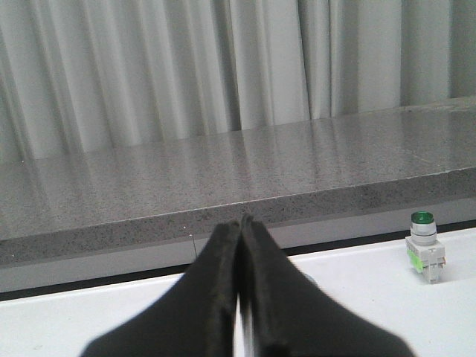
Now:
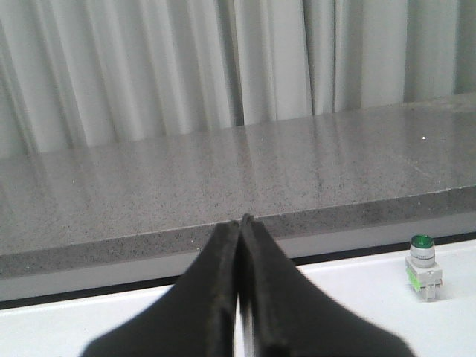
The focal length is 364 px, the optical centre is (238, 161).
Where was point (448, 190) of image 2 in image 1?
[447, 172]
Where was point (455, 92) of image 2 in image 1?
[451, 96]
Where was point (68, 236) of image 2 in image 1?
[56, 224]
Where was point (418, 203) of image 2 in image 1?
[417, 186]
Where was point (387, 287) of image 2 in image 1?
[388, 271]
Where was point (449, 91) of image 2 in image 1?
[445, 95]
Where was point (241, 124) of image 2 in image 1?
[238, 129]
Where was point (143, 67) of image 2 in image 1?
[141, 72]
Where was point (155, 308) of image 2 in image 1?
on the gripper
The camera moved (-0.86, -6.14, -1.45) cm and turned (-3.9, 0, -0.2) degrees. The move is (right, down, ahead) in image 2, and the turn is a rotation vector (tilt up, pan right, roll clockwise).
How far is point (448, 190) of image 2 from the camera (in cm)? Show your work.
Match in image 1: (447, 172)
Lens distortion: small
Without the rotation = (447, 172) rotated by (3.9, 0, 0.2) degrees = (447, 148)
Parallax in y = 148 - 190 = -42 px
Pixels from centre = 148 - 161 = -13 px
Depth = (focal length × move down - pixels from centre × move ahead) / parallax = (364 × (-6.14) - (-13) × (-1.45)) / (-42) = (-2234.96 - 18.85) / (-42) = -2253.81 / (-42) = 53.7 cm
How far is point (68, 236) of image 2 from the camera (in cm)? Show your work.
Match in image 1: (56, 224)
Lens distortion: small
Without the rotation = (56, 224) rotated by (3.9, 0, 0.2) degrees = (58, 198)
Parallax in y = 198 - 236 = -38 px
Pixels from centre = 198 - 161 = 37 px
Depth = (focal length × move down - pixels from centre × move ahead) / parallax = (364 × (-6.14) - 37 × (-1.45)) / (-38) = (-2234.96 - (-53.65)) / (-38) = -2181.31 / (-38) = 57.4 cm
